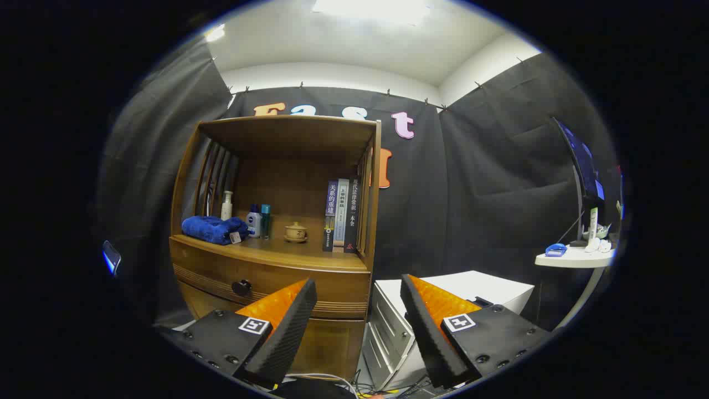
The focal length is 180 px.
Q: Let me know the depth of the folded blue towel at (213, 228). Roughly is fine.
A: About 15in
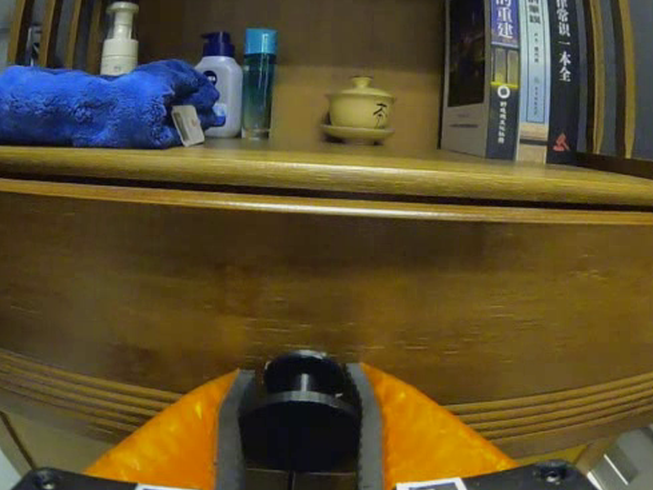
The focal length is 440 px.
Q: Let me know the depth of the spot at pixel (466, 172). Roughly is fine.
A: About 9in
